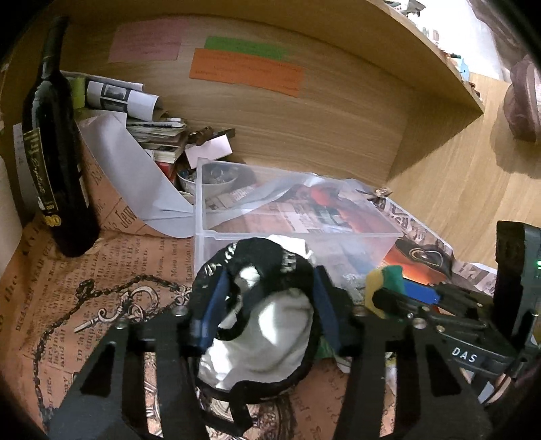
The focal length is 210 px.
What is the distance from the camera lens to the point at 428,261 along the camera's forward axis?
12.95 inches

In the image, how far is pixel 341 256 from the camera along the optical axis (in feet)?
0.727

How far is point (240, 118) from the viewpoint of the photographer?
1.166 ft

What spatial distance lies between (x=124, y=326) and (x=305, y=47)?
0.453m

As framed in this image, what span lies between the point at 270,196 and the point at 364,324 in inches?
12.18

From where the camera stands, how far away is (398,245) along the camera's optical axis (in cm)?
35.5

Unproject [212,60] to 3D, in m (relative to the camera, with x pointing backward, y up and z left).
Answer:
(-0.277, 0.278, 0.103)

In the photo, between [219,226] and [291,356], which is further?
[219,226]

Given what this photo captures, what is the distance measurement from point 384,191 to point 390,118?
0.198m

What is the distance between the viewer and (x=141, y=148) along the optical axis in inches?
8.78

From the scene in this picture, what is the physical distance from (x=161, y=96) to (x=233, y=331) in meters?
0.382

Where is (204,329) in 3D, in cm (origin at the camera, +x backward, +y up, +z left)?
(-7.0, -4.3, 2.6)

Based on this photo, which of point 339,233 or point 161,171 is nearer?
point 339,233

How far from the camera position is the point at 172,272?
19.8 centimetres

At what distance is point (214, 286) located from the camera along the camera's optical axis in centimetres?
9.3

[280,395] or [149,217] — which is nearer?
[280,395]

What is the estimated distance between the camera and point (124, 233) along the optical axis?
0.684ft
